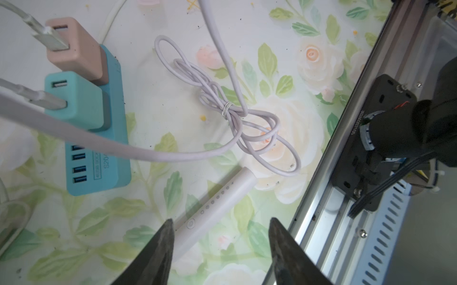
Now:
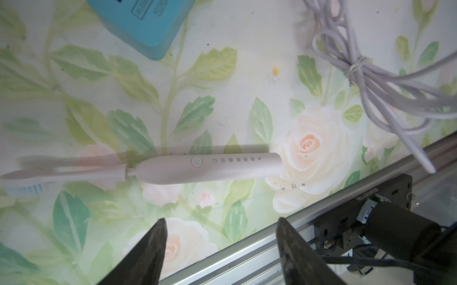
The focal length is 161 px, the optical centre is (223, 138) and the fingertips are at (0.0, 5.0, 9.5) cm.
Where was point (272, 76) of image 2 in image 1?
[203, 122]
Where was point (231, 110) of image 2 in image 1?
[194, 167]
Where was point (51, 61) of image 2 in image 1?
[78, 236]
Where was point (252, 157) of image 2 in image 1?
[227, 186]
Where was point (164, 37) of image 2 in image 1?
[118, 173]
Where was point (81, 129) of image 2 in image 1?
[114, 261]
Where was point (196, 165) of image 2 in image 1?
[191, 226]
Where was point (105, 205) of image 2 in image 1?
out of view
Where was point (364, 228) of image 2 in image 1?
[379, 152]
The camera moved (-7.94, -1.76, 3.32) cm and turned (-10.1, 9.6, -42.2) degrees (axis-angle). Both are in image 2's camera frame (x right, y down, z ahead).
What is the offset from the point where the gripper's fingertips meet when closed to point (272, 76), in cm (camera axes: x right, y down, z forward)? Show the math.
In image 1: (203, 122)
Lens distortion: small
Without the rotation = (203, 122) rotated by (10.1, -9.6, 42.2) degrees = (204, 74)
Shift in x = 204 − 272 = -68 px
Pixels from centre = 204 − 223 = -19 px
Depth = (focal length × move right − pixels from centre × move ahead) ÷ shift = (161 × (-7.94) − (-19) × 3.32) ÷ (-68) = (-1278.34 − (-63.08)) ÷ (-68) = -1215.26 ÷ (-68) = 17.9 cm
Right of the camera ≈ 5.4 cm
Down from the camera ≈ -6.4 cm
From the fingertips = (right, down, depth) − fingertips = (5.4, -6.4, 17.9) − (0.0, 5.0, 9.5) = (5.4, -11.4, 8.4) cm
Is that point where the fingertips would close? no
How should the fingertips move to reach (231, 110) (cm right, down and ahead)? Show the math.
In image 1: (194, 167)
Lens distortion: small
Without the rotation = (194, 167) rotated by (10.1, -9.6, 42.2) degrees = (165, 103)
Shift in x = 165 − 231 = -66 px
Pixels from centre = 165 − 223 = -58 px
Depth = (focal length × move right − pixels from centre × move ahead) ÷ shift = (161 × (-7.94) − (-58) × 3.32) ÷ (-66) = (-1278.34 − (-192.56)) ÷ (-66) = -1085.78 ÷ (-66) = 16.5 cm
Right of the camera ≈ 0.8 cm
Down from the camera ≈ -2.6 cm
From the fingertips = (right, down, depth) − fingertips = (0.8, -2.6, 16.5) − (0.0, 5.0, 9.5) = (0.8, -7.6, 7.0) cm
Is that point where the fingertips would close? no
